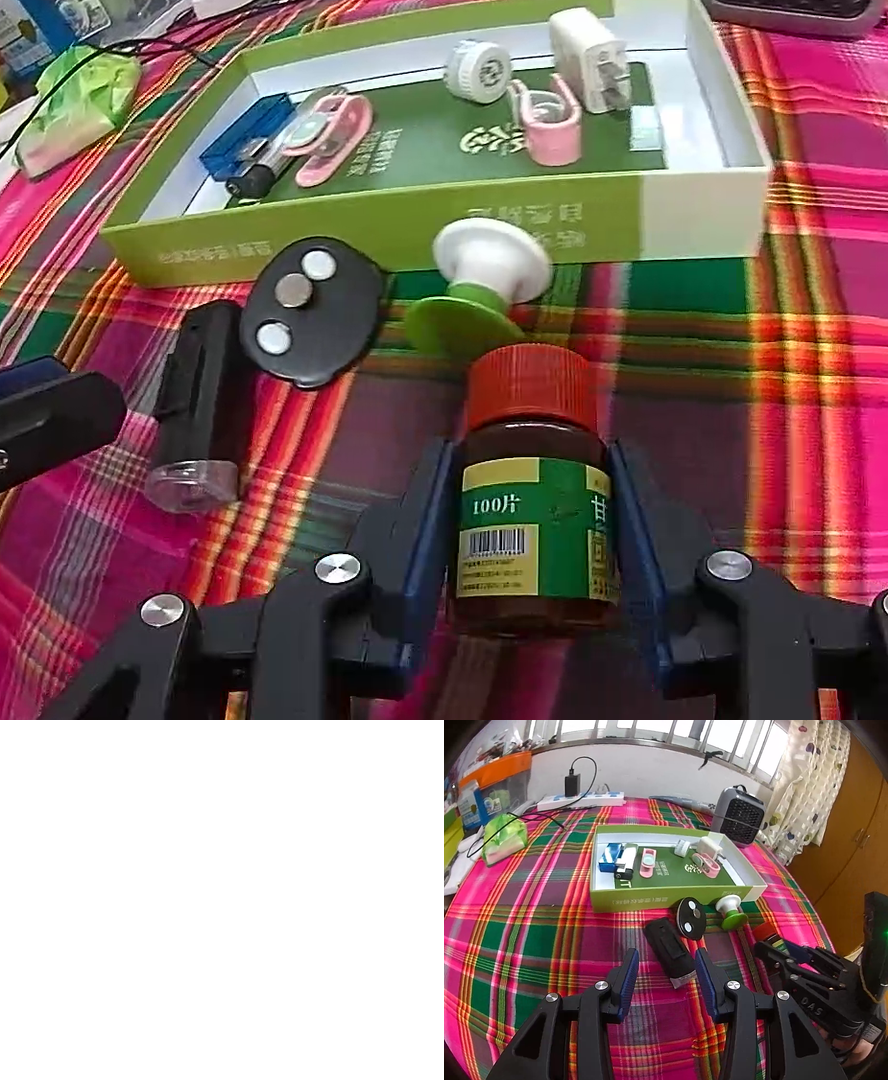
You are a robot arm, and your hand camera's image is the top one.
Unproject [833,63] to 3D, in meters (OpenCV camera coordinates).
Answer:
(0.187, -0.144, 0.215)

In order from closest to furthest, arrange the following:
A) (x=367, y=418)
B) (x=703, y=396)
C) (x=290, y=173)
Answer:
(x=703, y=396), (x=367, y=418), (x=290, y=173)

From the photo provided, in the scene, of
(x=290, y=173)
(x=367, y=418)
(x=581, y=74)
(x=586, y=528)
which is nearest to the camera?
(x=586, y=528)

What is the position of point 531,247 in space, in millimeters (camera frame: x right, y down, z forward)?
(23, -30, 153)

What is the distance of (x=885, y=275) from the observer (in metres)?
0.144

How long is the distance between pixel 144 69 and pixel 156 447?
17.16 inches

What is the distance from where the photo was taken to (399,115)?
0.838 feet

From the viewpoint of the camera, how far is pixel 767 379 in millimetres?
140

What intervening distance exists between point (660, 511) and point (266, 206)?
0.481ft

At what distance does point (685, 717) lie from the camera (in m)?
0.101

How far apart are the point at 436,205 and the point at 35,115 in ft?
1.249

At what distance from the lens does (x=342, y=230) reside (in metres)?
0.181

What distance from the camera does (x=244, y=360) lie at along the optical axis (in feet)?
0.585

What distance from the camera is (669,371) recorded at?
15.0 cm

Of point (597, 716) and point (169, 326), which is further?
point (169, 326)

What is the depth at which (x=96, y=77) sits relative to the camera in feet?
1.175

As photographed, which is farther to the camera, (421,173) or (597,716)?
(421,173)

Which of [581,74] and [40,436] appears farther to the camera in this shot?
[581,74]

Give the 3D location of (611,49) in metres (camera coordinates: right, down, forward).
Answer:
(0.062, -0.120, 0.198)

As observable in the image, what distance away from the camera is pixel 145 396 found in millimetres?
196

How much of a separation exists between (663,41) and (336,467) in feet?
0.782

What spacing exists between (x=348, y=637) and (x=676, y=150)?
0.646 feet

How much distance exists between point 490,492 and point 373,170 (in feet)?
0.558
